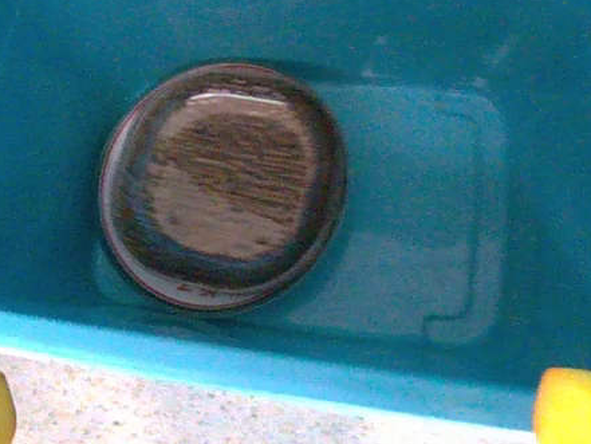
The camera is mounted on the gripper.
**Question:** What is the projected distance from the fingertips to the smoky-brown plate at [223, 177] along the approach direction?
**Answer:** Approx. 25.4 cm

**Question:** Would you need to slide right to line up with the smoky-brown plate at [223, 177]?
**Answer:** No

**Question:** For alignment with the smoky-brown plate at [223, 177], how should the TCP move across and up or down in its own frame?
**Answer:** 3.0 cm left, then 6.8 cm down

